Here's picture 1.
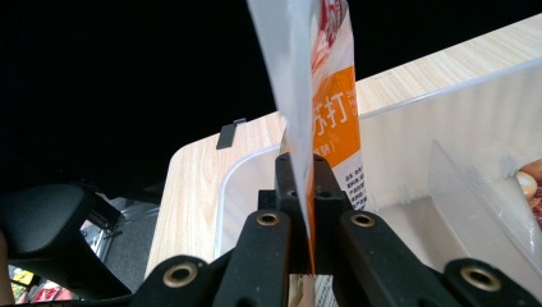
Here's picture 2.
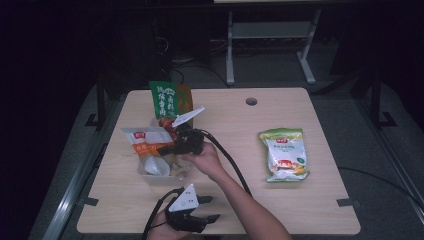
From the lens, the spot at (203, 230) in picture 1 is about 27.8cm away.
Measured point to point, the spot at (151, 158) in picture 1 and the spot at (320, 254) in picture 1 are 102.2cm apart.
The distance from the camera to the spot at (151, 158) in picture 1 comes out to 99.8cm.
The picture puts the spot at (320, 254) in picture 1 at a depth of 7.7cm.
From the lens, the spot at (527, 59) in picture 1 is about 28.4cm away.
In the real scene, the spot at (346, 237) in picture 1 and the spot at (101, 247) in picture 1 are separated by 140.2cm, point to point.
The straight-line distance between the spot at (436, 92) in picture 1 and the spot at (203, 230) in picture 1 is 23.1cm.
